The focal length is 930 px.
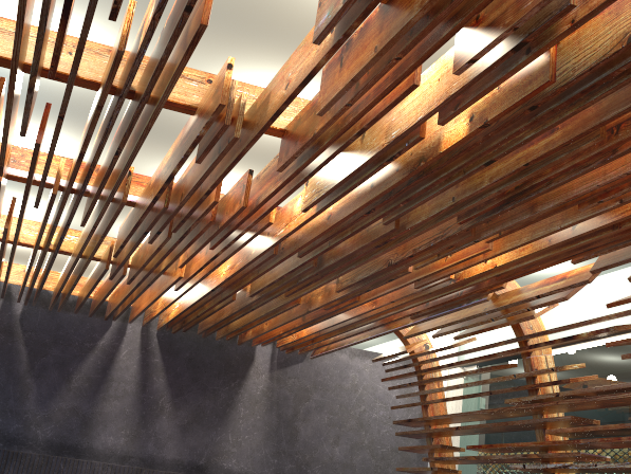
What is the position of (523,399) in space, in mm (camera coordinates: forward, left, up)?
(6030, -1328, -1021)

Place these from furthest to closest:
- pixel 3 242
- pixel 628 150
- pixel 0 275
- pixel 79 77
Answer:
1. pixel 0 275
2. pixel 3 242
3. pixel 79 77
4. pixel 628 150

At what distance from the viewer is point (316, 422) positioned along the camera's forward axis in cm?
910

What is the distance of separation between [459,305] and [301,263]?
4.09 feet

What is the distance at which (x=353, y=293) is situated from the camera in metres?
6.41

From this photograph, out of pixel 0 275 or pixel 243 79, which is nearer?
pixel 243 79

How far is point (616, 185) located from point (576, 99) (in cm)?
79

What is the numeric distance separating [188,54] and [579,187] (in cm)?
181

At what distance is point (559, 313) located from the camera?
7979 millimetres

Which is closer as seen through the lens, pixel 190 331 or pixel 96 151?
pixel 96 151

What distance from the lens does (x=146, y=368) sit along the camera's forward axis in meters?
8.68

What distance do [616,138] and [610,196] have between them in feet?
2.00

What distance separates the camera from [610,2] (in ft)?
8.13

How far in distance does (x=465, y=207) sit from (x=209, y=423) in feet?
16.6

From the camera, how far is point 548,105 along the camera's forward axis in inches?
127

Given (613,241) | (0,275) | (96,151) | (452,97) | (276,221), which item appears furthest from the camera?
(0,275)

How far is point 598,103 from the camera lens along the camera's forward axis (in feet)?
10.8

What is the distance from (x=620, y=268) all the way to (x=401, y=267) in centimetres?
255

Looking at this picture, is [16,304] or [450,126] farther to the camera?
[16,304]

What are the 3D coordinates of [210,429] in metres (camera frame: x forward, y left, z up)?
(8.76, 0.94, -1.71)

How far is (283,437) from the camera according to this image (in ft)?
29.4

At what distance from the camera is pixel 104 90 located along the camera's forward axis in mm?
3555

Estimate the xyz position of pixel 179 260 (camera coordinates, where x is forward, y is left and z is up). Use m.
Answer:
(6.68, 0.96, -0.16)
